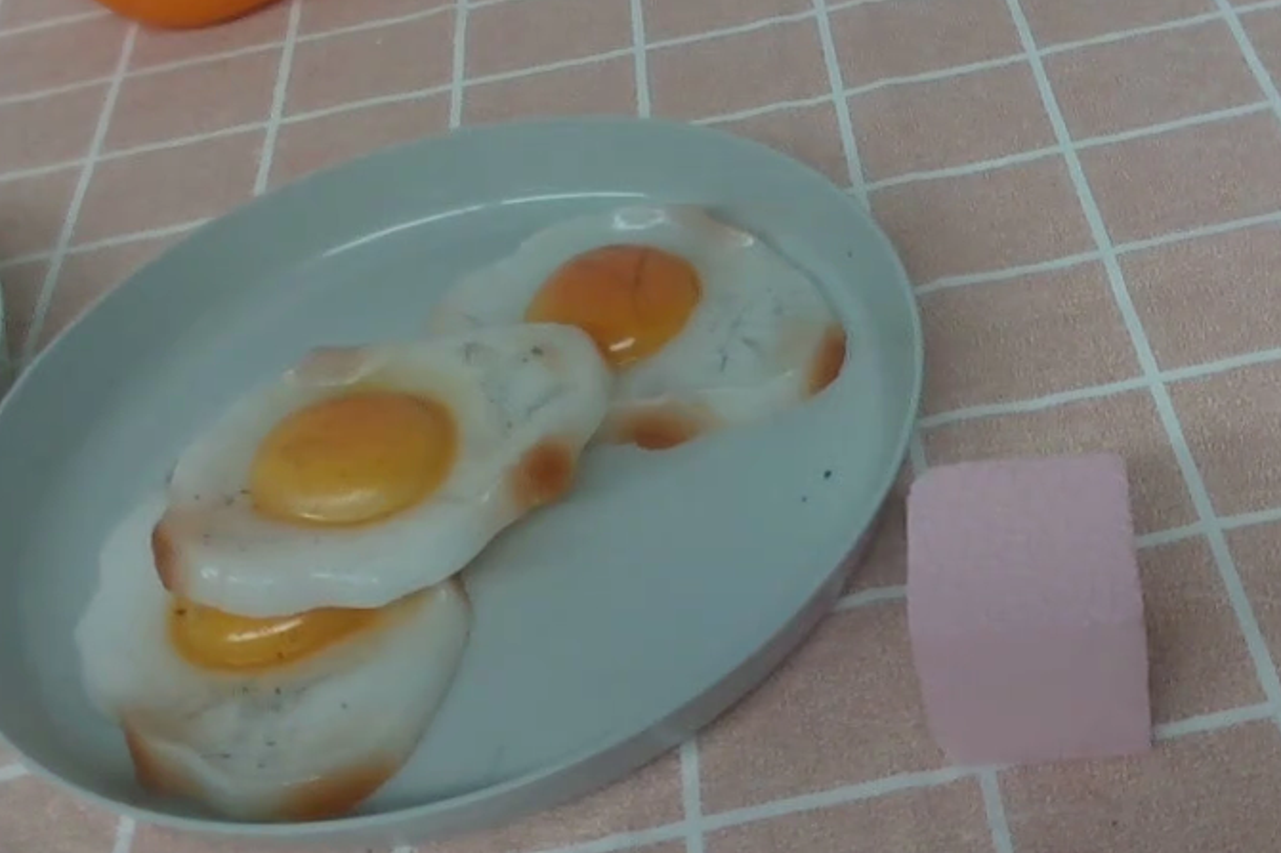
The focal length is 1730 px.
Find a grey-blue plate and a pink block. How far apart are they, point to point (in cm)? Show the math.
Grey-blue plate: pixel (661, 584), depth: about 31.1 cm
Pink block: pixel (1026, 575), depth: about 25.3 cm
Offset across the image: about 6.0 cm
Depth offset = 31.1 - 25.3 = 5.8 cm
Straight-line distance = sqrt(offset across the image^2 + depth offset^2) = sqrt(6.0^2 + 5.8^2) = 8.3 cm
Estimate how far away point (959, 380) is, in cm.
34.0
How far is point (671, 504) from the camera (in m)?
0.324
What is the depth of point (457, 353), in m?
0.346
